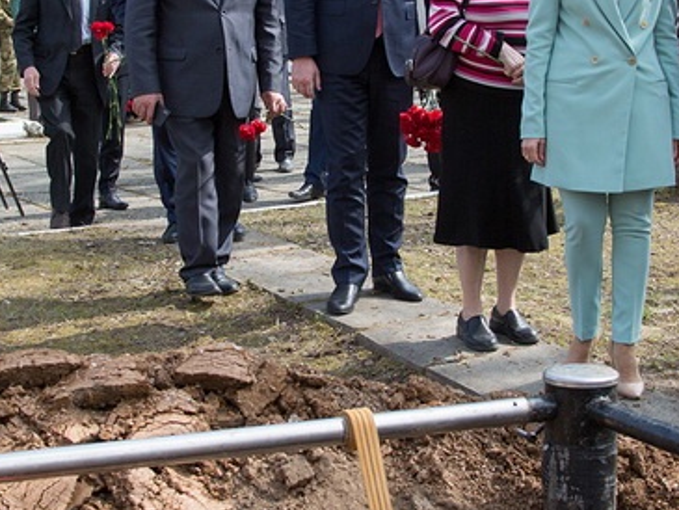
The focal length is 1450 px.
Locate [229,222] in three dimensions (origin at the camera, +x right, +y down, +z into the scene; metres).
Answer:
(-0.53, -0.16, 7.06)

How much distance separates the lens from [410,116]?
6.34 meters

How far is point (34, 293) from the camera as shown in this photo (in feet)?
23.3

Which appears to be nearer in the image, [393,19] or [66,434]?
[66,434]

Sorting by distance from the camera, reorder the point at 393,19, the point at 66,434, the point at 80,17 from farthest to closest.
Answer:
the point at 80,17 > the point at 393,19 > the point at 66,434

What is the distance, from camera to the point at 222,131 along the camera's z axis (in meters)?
6.93

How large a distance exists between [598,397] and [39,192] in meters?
8.61

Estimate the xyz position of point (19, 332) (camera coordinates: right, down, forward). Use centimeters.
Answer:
(-140, 34, 638)

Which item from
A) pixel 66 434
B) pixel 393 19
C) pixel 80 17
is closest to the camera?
pixel 66 434

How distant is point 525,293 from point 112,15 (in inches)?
137

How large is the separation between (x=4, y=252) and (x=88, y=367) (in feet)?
11.7

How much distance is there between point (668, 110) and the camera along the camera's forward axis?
16.2 ft

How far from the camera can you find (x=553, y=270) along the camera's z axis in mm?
7431

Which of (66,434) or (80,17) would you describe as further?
(80,17)

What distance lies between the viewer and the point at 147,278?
7.35 meters

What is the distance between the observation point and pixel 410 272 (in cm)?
735

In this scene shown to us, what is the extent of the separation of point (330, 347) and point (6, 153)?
30.6 ft

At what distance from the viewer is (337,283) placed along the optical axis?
6413mm

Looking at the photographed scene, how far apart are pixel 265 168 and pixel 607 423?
351 inches

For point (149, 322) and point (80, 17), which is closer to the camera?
point (149, 322)

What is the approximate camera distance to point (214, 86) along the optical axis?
6.75 meters

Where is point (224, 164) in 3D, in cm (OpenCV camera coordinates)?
(-55, -44, 696)

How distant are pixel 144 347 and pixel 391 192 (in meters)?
1.35
